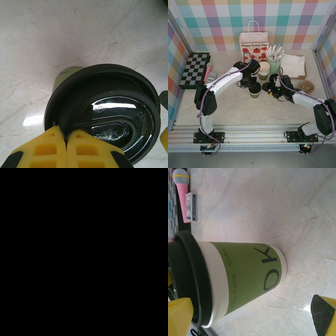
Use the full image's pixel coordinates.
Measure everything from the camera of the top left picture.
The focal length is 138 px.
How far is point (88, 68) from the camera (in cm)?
8.9
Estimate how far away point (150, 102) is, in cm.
8.5
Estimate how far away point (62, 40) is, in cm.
19.6
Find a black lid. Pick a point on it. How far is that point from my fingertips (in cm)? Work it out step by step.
Where the fingertips would meet: at (67, 136), depth: about 9.3 cm
Black lid: at (109, 105), depth: about 8.4 cm
Forward = object depth - fingertip depth = 8.4 - 9.3 = -0.9 cm
Right of the fingertips: about 2.6 cm
Down from the fingertips: about -2.2 cm
Straight-line distance = sqrt(forward^2 + right^2 + down^2) = sqrt((-0.9)^2 + 2.6^2 + (-2.2)^2) = 3.5 cm
